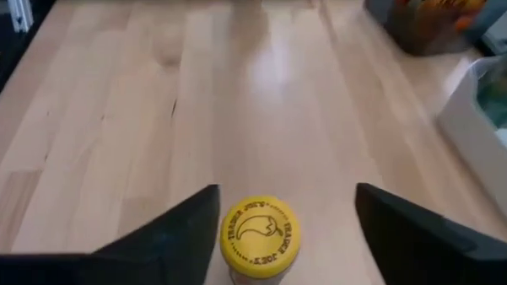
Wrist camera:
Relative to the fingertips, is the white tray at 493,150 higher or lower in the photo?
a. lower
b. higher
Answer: b
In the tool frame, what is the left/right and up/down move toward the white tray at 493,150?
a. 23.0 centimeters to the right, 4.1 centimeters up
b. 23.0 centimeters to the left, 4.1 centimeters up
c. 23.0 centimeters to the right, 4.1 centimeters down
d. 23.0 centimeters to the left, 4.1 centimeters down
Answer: c
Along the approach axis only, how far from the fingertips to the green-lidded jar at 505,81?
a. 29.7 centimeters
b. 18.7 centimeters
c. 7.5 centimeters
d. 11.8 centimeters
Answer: b
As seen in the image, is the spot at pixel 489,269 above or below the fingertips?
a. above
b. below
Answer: b
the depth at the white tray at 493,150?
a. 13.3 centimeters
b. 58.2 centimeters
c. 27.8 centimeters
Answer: c
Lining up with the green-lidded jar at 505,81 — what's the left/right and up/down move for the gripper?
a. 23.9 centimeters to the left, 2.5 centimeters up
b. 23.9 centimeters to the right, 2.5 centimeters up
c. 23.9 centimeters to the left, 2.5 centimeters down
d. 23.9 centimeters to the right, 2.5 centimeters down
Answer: b
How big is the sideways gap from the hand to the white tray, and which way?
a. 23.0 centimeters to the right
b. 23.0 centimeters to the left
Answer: a
